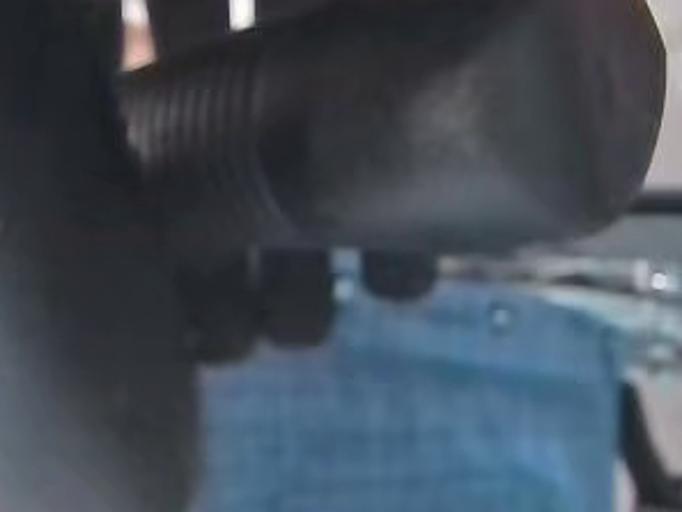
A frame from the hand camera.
3.2 centimeters: is the spot at (109, 292) farther than that from the camera? True or false?

true

15 centimeters: is the spot at (189, 161) farther than that from the camera? True or false?

false

10 centimeters: is the spot at (543, 53) farther than that from the camera? True or false?

false

10 centimeters: is the spot at (19, 134) farther than that from the camera? True or false?

false

9.2 centimeters: is the spot at (97, 267) farther than that from the camera? True or false?

false

5.4 centimeters: is the spot at (150, 182) farther than that from the camera? True or false?

true

Tell me how far into the scene the spot at (366, 53) sits, measured from the camera. Answer in centimeters.

7.8 centimeters

